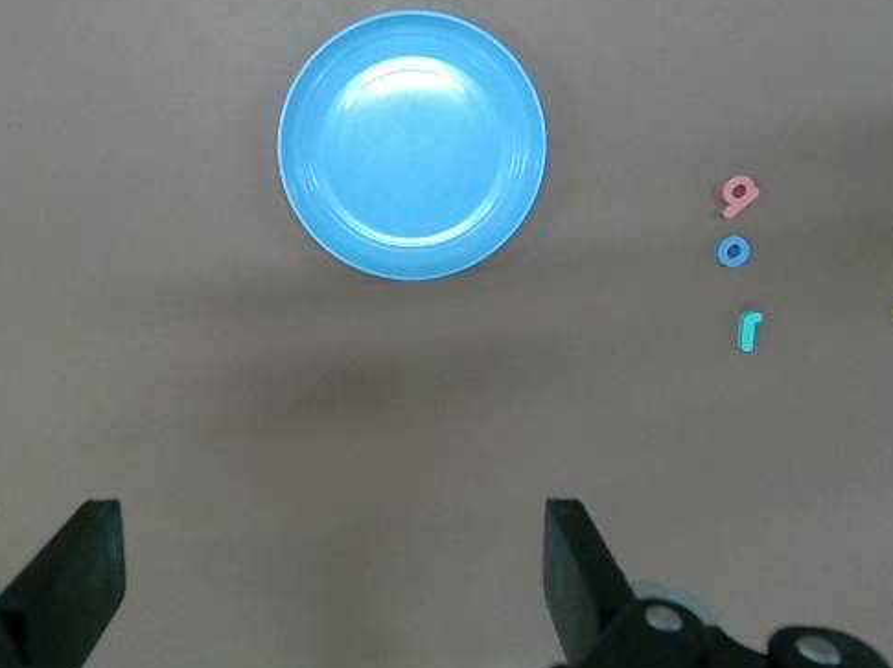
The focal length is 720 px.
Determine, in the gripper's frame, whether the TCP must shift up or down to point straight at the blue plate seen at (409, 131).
up
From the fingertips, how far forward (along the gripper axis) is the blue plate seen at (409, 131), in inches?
15.4 inches
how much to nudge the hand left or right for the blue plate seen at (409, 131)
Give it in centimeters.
3.1 centimeters right
